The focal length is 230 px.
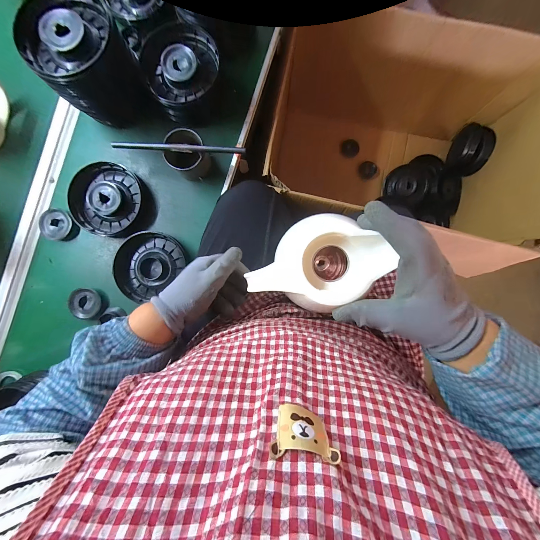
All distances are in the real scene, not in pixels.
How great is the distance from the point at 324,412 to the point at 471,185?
960 mm

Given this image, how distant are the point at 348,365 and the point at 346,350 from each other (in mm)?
22

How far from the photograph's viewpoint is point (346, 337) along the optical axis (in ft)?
0.951

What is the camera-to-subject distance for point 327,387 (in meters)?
0.205

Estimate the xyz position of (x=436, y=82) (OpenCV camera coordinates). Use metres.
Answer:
(0.505, -0.569, 0.699)

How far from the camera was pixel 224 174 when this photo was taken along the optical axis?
1.536ft

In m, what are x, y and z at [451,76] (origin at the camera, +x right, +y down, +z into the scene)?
(0.531, -0.566, 0.674)

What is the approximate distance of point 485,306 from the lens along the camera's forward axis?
54.26 inches

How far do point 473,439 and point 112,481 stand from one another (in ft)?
0.875

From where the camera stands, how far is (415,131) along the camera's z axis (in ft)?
2.722

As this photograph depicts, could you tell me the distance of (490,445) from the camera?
190mm

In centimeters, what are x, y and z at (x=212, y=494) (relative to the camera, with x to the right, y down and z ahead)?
(-3.6, 14.3, 14.7)

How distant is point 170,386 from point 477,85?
103.9 cm

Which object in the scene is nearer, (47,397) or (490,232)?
(47,397)

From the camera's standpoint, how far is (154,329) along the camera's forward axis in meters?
0.274

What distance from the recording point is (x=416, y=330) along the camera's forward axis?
21.6 cm

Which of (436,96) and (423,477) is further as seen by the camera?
(436,96)

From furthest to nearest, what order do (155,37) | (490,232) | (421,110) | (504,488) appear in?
(421,110) > (490,232) > (155,37) > (504,488)

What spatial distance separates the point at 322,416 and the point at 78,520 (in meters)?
0.162

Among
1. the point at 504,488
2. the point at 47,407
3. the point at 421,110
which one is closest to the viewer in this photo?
the point at 504,488

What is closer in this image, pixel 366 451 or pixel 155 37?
pixel 366 451

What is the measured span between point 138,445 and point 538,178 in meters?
0.931

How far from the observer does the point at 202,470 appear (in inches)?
6.18
